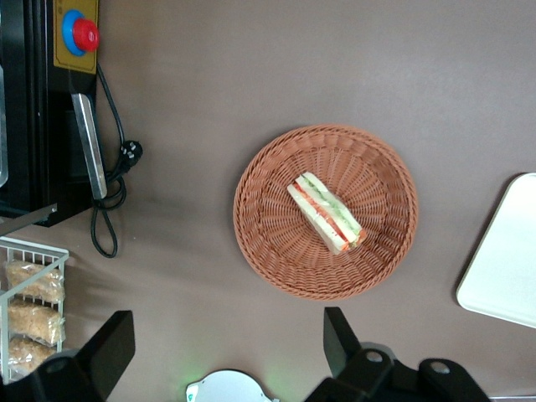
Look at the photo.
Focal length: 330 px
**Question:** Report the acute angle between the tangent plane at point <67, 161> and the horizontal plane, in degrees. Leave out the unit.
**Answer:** 86

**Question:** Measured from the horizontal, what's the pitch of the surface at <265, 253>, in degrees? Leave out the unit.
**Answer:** 56

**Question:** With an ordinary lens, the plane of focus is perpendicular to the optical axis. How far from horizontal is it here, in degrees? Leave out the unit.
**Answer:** 15

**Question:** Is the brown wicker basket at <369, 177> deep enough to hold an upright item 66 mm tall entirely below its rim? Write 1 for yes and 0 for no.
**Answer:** 0

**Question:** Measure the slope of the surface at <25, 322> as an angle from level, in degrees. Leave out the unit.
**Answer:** 7

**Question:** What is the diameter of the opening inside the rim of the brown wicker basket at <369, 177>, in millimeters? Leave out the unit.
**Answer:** 275

